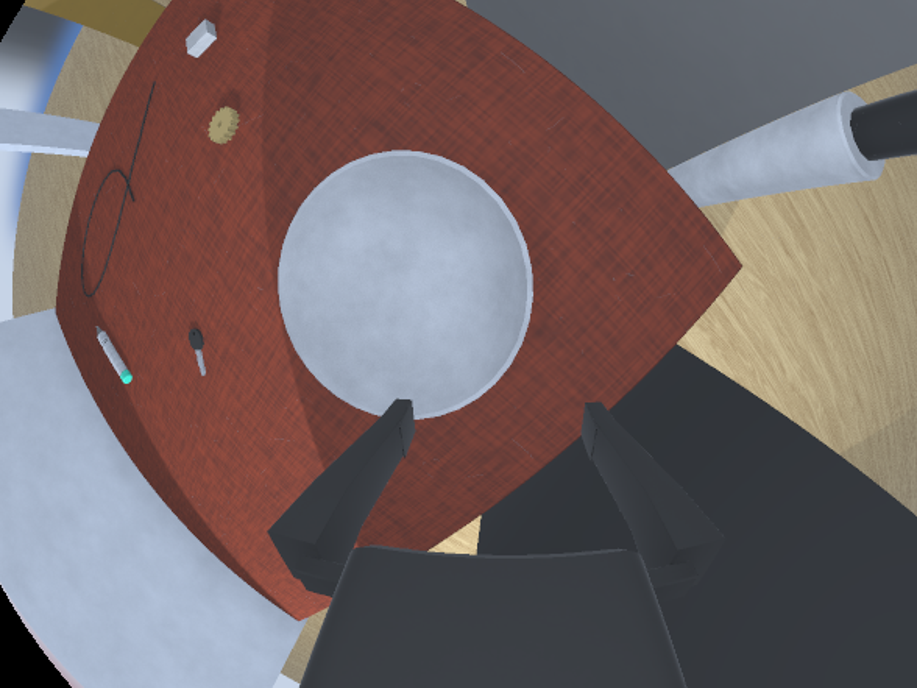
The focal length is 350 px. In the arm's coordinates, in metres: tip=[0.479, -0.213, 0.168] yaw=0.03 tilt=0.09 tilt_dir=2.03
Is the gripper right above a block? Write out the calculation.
Block: pixel (206, 42)
Going straight down, the gripper lands at: (504, 352)
Gap right in the image ≈ -0.307 m
Gap up in the image ≈ 0.302 m
Image right, in the arm's axes = (cos(yaw), sin(yaw)) = (cos(0.03), sin(0.03)) = (1.000, 0.030)
Image up, in the arm's axes = (-sin(yaw), cos(yaw)) = (-0.030, 1.000)
Move = gap right × image right + gap up × image up = -0.307 × (1.000, 0.030) + 0.302 × (-0.030, 1.000) = (-0.316, 0.293) m
New position = tip + move = (0.479, -0.213) + (-0.316, 0.293) = (0.163, 0.080) m
Length of the move = √((-0.316)² + 0.293²) = 0.431 m
Lined up (within 0.02 m)? 0.431 ≥ 0.02, so no
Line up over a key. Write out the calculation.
Key: pixel (197, 345)
Going straight down, the gripper lands at: (504, 352)
Gap right in the image ≈ -0.294 m
Gap up in the image ≈ -0.011 m
Image right, in the arm's axes = (cos(yaw), sin(yaw)) = (cos(0.03), sin(0.03)) = (1.000, 0.030)
Image up, in the arm's axes = (-sin(yaw), cos(yaw)) = (-0.030, 1.000)
Move = gap right × image right + gap up × image up = -0.294 × (1.000, 0.030) + (-0.011) × (-0.030, 1.000) = (-0.294, -0.020) m
New position = tip + move = (0.479, -0.213) + (-0.294, -0.020) = (0.185, -0.233) m
Length of the move = √((-0.294)² + (-0.020)²) = 0.295 m
Already lined up (within 0.02 m)? 0.295 ≥ 0.02, so no
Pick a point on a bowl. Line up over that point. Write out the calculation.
Bowl: pixel (406, 284)
Going straight down, the gripper lands at: (504, 352)
Gap right in the image ≈ -0.067 m
Gap up in the image ≈ 0.046 m
Image right, in the arm's axes = (cos(yaw), sin(yaw)) = (cos(0.03), sin(0.03)) = (1.000, 0.030)
Image up, in the arm's axes = (-sin(yaw), cos(yaw)) = (-0.030, 1.000)
Move = gap right × image right + gap up × image up = -0.067 × (1.000, 0.030) + 0.046 × (-0.030, 1.000) = (-0.068, 0.044) m
New position = tip + move = (0.479, -0.213) + (-0.068, 0.044) = (0.411, -0.169) m
Length of the move = √((-0.068)² + 0.044²) = 0.081 m
Already lined up (within 0.02 m)? 0.081 ≥ 0.02, so no
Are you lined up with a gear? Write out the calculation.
Gear: pixel (223, 125)
Going straight down, the gripper lands at: (504, 352)
Gap right in the image ≈ -0.243 m
Gap up in the image ≈ 0.187 m
Image right, in the arm's axes = (cos(yaw), sin(yaw)) = (cos(0.03), sin(0.03)) = (1.000, 0.030)
Image up, in the arm's axes = (-sin(yaw), cos(yaw)) = (-0.030, 1.000)
Move = gap right × image right + gap up × image up = -0.243 × (1.000, 0.030) + 0.187 × (-0.030, 1.000) = (-0.249, 0.180) m
New position = tip + move = (0.479, -0.213) + (-0.249, 0.180) = (0.230, -0.033) m
Length of the move = √((-0.249)² + 0.180²) = 0.307 m
Lined up (within 0.02 m)? 0.307 ≥ 0.02, so no
